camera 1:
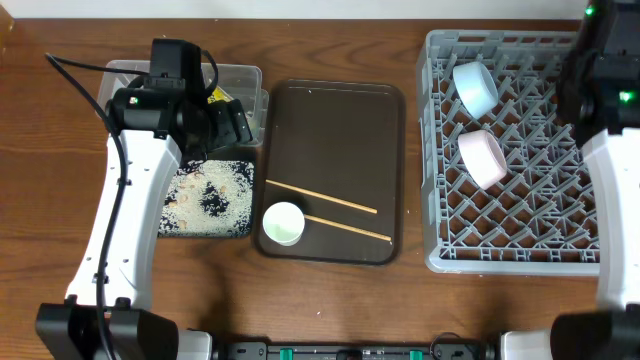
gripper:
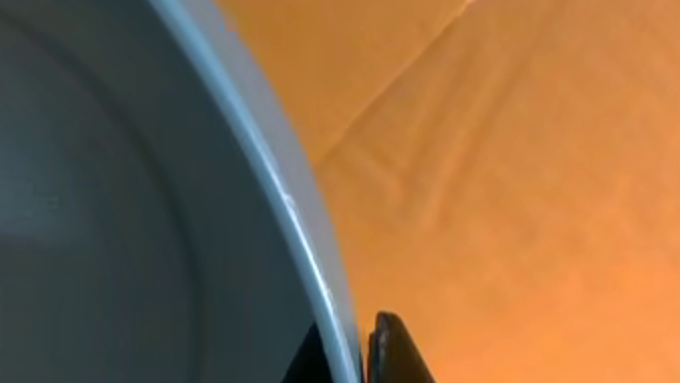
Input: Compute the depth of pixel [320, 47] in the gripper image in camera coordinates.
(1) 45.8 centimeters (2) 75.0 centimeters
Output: (1) 45.8 centimeters
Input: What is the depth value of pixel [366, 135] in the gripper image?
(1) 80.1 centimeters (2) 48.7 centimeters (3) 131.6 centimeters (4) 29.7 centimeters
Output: (2) 48.7 centimeters
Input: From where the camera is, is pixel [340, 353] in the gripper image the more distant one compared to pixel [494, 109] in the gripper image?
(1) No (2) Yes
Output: (1) No
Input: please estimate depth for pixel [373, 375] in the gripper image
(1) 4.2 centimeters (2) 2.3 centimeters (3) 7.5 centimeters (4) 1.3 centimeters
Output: (3) 7.5 centimeters
